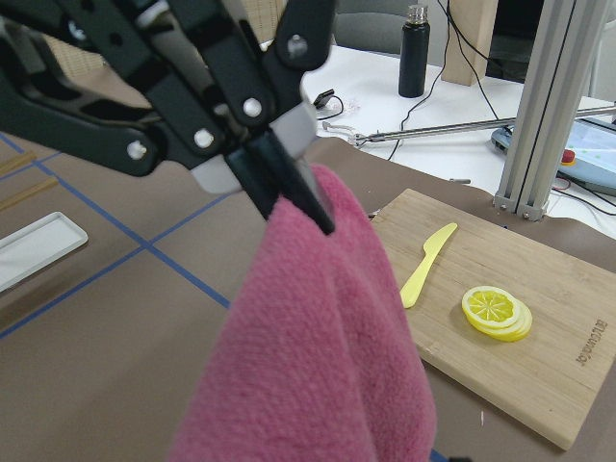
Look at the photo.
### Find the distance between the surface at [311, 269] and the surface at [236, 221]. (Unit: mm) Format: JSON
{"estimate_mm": 573}

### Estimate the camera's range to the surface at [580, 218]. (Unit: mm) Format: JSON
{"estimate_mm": 785}

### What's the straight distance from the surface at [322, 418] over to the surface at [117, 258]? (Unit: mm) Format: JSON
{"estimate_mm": 599}

